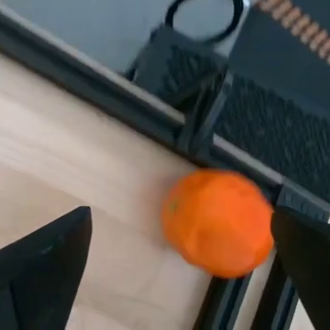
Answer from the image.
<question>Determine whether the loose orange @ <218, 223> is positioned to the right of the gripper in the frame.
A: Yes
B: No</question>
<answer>A: Yes</answer>
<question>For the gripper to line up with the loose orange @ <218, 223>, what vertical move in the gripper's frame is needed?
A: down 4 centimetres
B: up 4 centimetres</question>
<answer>A: down 4 centimetres</answer>
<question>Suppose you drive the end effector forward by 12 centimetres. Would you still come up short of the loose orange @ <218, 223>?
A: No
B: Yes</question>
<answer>A: No</answer>
